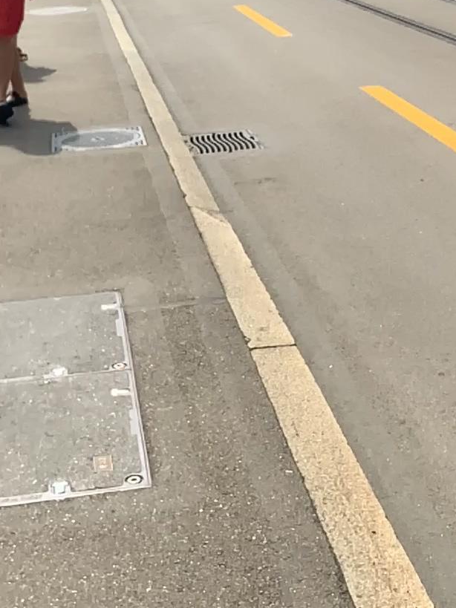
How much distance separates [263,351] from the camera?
3.63m

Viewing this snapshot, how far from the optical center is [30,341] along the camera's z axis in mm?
3822

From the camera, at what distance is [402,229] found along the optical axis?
192 inches

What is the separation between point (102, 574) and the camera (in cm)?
259

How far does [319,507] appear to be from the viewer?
2781mm

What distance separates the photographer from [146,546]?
2.68m

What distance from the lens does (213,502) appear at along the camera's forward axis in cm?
285

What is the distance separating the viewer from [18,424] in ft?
10.8
